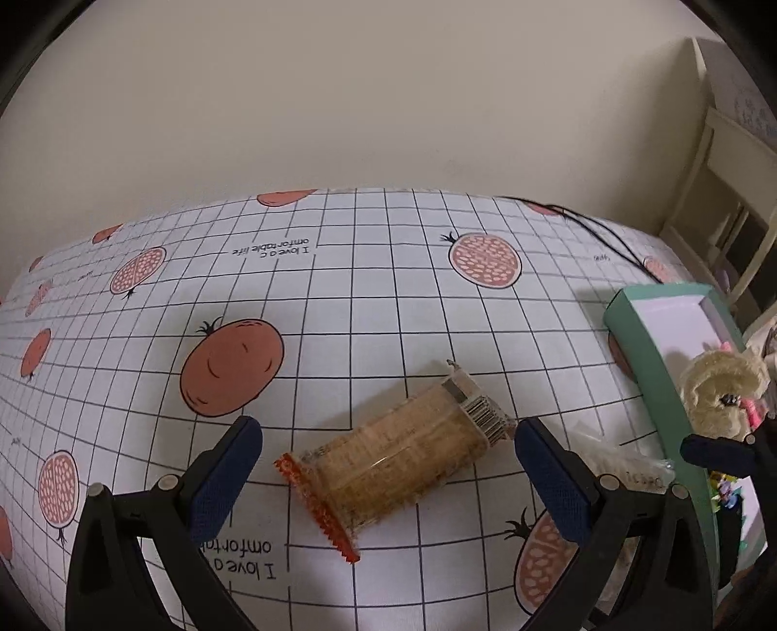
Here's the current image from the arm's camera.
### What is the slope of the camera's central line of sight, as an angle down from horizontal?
50 degrees

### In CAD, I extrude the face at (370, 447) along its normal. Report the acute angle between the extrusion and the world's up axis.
7 degrees

